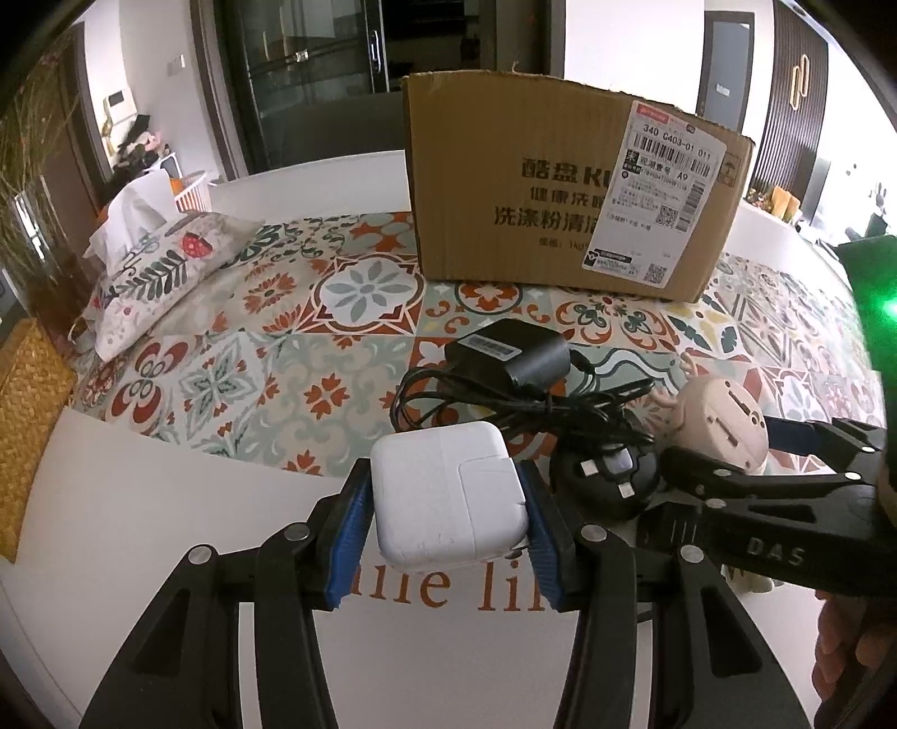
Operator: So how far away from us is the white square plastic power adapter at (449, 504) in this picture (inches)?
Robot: The camera is 3.7in from the white square plastic power adapter at (449, 504).
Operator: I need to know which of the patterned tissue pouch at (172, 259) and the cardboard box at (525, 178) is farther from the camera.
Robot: It's the patterned tissue pouch.
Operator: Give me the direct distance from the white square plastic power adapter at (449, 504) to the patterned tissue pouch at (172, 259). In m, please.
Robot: Approximately 0.350m.
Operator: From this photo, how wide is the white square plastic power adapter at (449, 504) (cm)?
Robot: It measures about 4.4cm.
